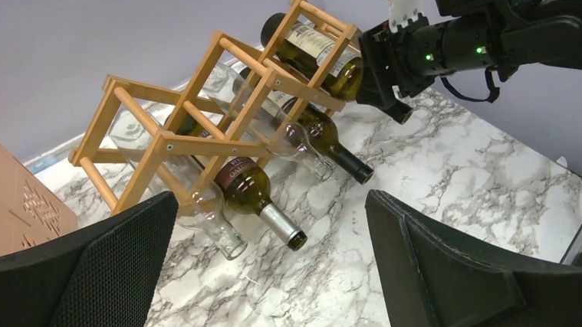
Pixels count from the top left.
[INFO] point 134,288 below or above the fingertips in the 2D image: below
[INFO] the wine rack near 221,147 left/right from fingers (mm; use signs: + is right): -71
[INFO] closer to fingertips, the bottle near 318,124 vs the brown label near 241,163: brown label
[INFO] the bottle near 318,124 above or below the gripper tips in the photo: above
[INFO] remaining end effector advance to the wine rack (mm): 191
